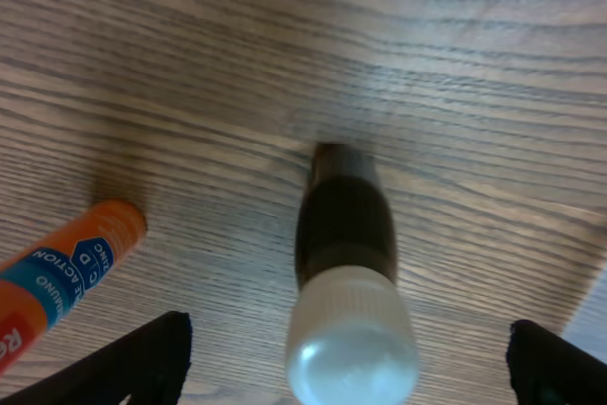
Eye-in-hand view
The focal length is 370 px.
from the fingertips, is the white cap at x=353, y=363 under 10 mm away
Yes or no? No
